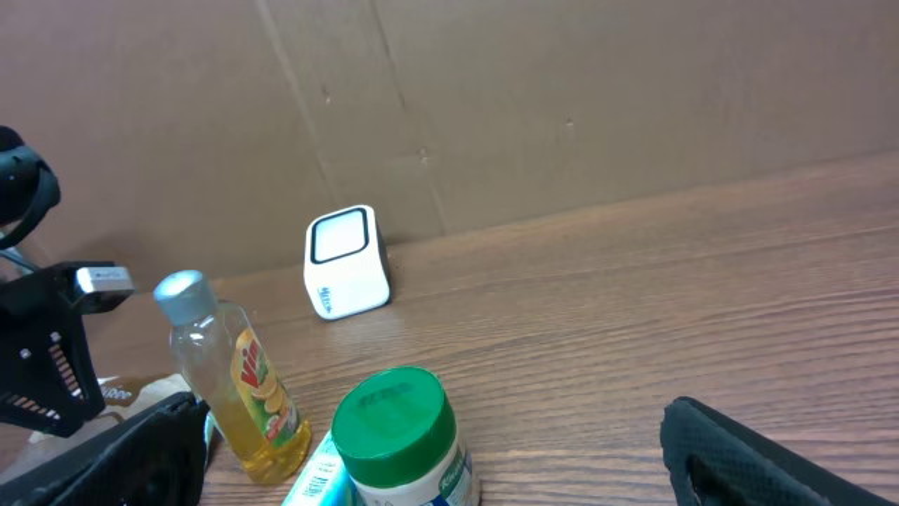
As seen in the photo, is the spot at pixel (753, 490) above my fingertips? No.
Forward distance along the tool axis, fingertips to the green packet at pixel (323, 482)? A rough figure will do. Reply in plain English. 11cm along the approach axis.
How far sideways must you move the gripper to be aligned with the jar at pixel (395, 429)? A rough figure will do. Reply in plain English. Roughly 3cm to the left.
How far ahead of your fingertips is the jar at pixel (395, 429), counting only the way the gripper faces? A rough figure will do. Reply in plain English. Roughly 10cm.
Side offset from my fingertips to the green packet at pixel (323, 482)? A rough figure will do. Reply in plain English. Should be 7cm to the left.
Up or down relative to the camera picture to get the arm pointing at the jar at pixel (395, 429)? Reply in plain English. Shift down, then it points at the jar at pixel (395, 429).
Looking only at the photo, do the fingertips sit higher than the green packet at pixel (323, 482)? Yes.
